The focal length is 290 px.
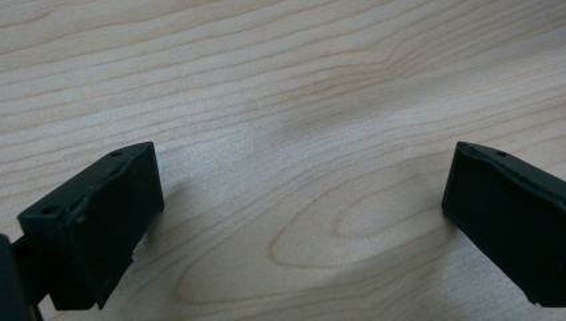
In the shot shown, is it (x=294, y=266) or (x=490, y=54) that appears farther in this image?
(x=490, y=54)

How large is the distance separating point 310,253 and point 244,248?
0.067 feet

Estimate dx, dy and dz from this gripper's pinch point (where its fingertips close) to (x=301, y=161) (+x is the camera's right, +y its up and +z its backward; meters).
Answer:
(-0.004, 0.006, 0.011)

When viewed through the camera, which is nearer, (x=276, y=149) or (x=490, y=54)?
(x=276, y=149)

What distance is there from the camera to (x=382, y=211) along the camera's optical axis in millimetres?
96

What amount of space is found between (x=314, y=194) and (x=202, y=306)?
48 millimetres

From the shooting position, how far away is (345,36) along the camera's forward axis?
0.409 feet

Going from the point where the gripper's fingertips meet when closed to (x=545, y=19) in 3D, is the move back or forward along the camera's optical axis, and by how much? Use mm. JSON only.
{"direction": "forward", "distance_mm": 20}

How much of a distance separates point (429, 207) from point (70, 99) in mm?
135

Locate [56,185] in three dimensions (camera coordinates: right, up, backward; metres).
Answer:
(-0.075, -0.008, -0.096)

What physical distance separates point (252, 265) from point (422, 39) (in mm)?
116

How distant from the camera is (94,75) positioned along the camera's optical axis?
11.3 cm

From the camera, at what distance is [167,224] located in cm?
9.2

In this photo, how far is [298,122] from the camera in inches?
4.23

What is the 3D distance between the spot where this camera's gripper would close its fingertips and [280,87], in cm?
3.7

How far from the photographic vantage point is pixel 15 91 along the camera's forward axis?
0.356 feet

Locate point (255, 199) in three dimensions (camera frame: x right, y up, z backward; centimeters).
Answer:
(-0.9, -1.3, -9.6)

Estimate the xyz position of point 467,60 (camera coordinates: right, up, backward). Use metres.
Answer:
(0.079, 0.042, -0.122)

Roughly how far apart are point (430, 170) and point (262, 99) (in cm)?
6.6

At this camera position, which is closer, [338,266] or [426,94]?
[338,266]

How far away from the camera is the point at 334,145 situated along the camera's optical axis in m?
0.104

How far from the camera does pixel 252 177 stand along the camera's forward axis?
0.325 feet

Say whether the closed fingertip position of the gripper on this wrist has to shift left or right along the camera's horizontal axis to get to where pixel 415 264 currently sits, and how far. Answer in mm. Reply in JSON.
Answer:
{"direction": "right", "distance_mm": 31}

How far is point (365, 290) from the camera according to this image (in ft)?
0.284

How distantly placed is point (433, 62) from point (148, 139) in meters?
0.118
